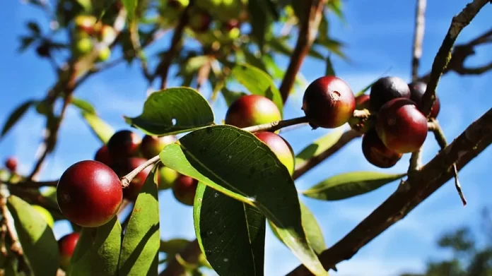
Q1. Work out how long the green unripe fruit at (x=252, y=111) is. Roughly is fine.
A1. about 2 centimeters

Q2. Which of these is closer to the viewer: the green unripe fruit at (x=252, y=111) or the green leaf at (x=350, y=185)?
A2. the green unripe fruit

Q3. What is the direct line distance between the dark purple fruit at (x=89, y=193) and the green leaf at (x=350, y=185)? Roughly is fine.
A3. about 17 centimeters

Q4. please estimate depth for the dark purple fruit at (x=89, y=193)
Roughly is fine.
A4. about 29 centimeters

